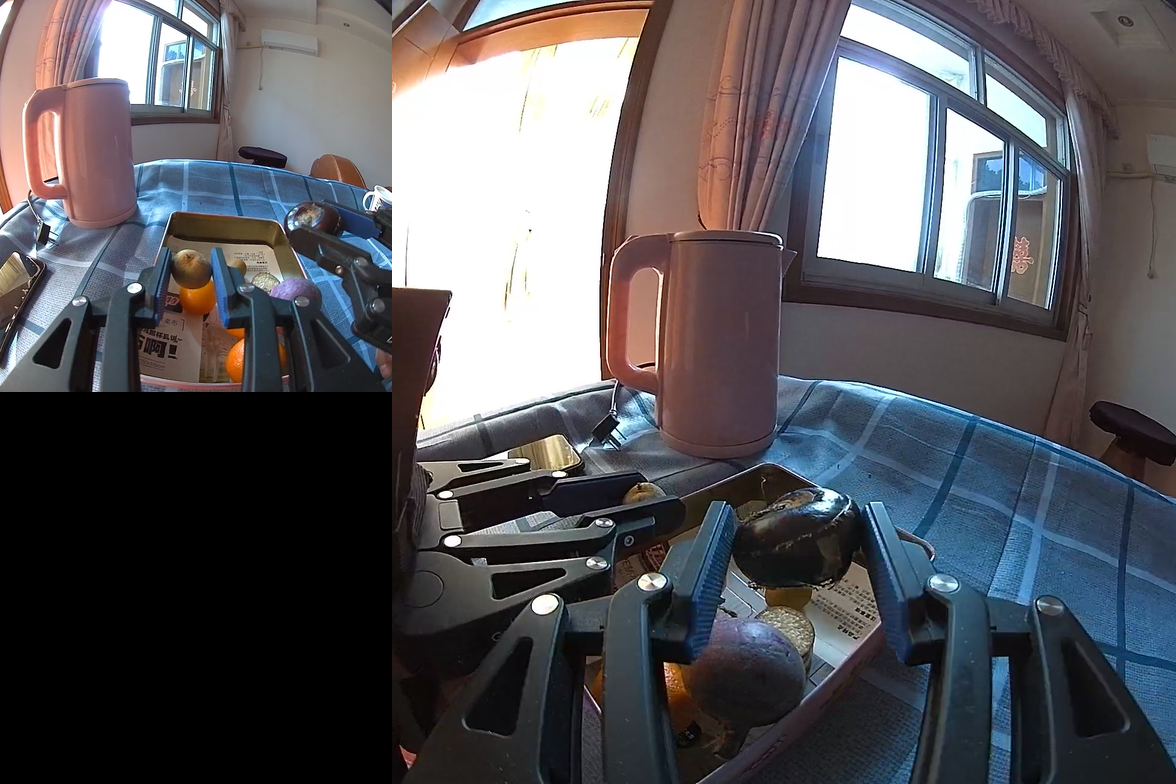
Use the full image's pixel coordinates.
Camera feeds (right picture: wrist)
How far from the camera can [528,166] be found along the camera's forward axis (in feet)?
2.445

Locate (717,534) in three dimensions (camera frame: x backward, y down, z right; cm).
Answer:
(-9.8, 4.0, -1.9)

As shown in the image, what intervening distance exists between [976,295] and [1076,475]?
4.749 ft

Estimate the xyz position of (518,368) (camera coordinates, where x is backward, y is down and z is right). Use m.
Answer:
(-0.927, -0.089, -0.822)

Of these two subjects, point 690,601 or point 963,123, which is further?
point 963,123

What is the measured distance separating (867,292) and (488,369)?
128.4cm

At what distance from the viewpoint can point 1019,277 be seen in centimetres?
165.6

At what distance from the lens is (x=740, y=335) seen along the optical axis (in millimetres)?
358

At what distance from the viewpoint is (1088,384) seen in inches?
70.87

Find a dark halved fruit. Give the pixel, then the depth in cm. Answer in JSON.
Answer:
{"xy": [797, 546], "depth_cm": 9.5}

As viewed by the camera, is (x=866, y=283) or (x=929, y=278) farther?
(x=929, y=278)

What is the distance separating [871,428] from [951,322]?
3.991 feet

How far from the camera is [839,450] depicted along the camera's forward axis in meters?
0.385

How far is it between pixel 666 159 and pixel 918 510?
3.450ft

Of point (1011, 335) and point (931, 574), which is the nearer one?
point (931, 574)

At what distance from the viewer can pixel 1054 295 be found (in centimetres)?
171.2

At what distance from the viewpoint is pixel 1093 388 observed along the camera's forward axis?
1.767 metres

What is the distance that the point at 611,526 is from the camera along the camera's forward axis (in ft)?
0.398
